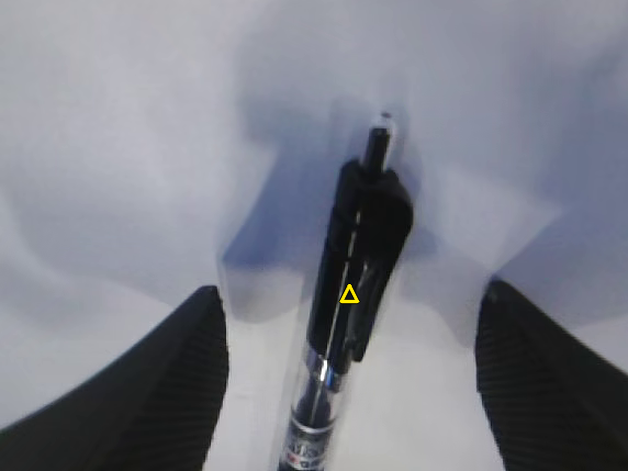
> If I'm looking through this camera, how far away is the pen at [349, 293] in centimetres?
11.2
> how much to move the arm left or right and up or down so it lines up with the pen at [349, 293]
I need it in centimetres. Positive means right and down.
0.0, -0.7
